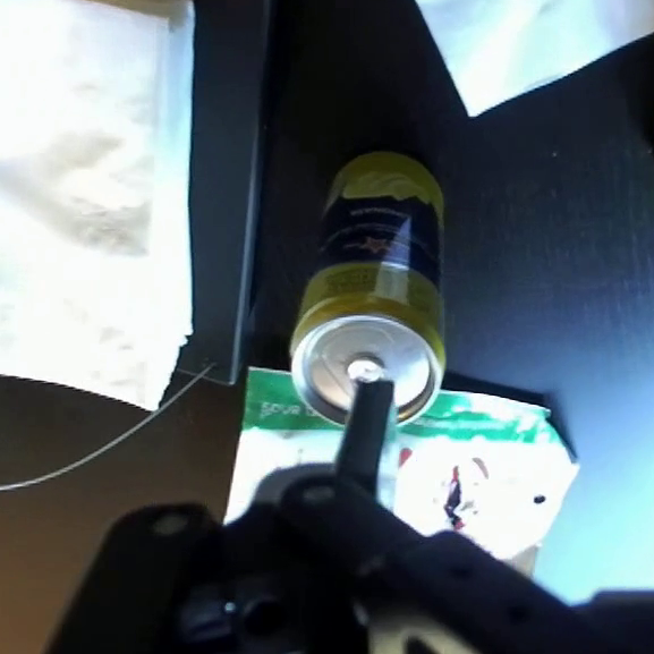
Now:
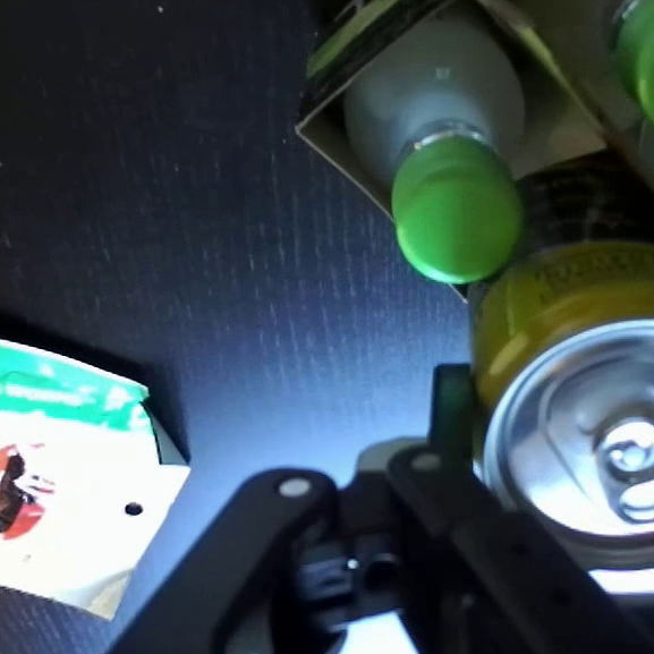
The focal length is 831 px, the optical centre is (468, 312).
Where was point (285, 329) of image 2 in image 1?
[643, 353]
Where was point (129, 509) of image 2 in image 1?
[537, 499]
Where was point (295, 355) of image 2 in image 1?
[651, 370]
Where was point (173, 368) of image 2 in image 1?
[562, 392]
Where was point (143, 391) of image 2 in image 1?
[546, 412]
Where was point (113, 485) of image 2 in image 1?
[526, 483]
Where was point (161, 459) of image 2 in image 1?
[562, 460]
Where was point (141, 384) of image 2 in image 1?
[544, 407]
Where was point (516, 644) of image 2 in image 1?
on the gripper
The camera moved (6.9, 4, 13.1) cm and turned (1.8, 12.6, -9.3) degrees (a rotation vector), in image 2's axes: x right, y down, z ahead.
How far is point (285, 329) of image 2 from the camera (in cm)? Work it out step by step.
In image 1: (643, 353)
Lens distortion: small
With the camera's turn undone = (643, 353) rotated by (-1.8, -12.6, 9.3) degrees = (448, 391)
Disparity in x = 448 - 285 = 163 px
Pixels from centre = 448 - 468 = -20 px
Depth = (focal length * move right - pixels from centre * move ahead) / disparity = (831 * 6.9 - (-20) * 13.1) / 163 = (5733.9 - (-262)) / 163 = 5995.9 / 163 = 36.8 cm
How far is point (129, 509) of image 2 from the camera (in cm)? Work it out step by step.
In image 1: (537, 499)
Lens distortion: small
With the camera's turn undone = (537, 499) rotated by (-1.8, -12.6, 9.3) degrees = (320, 523)
Disparity in x = 320 - 129 = 191 px
Pixels from centre = 320 - 468 = -148 px
Depth = (focal length * move right - pixels from centre * move ahead) / disparity = (831 * 6.9 - (-148) * 13.1) / 191 = (5733.9 - (-1938.8)) / 191 = 7672.7 / 191 = 40.2 cm
